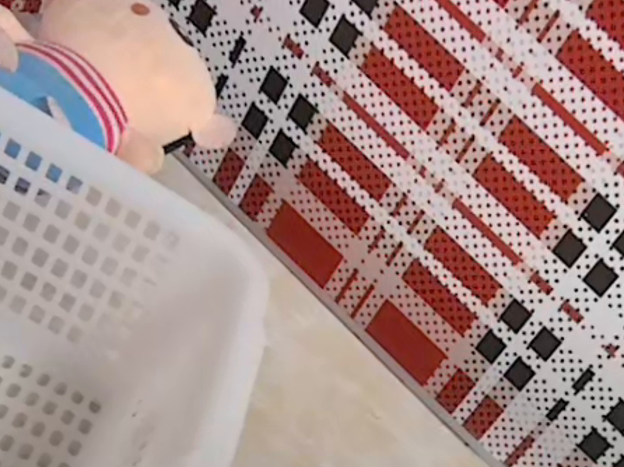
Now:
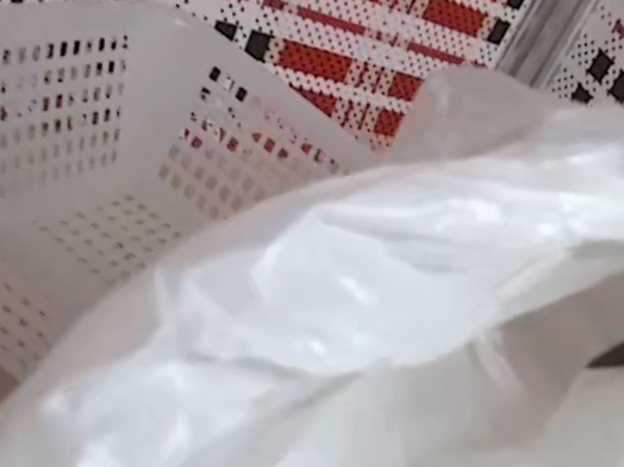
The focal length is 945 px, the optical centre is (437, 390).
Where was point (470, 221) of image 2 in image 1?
moved
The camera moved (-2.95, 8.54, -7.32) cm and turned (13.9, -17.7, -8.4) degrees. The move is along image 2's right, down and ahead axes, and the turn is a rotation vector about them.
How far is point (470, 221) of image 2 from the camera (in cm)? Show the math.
In image 1: it moved, so can't triangulate
Depth by eye: about 10.7 cm
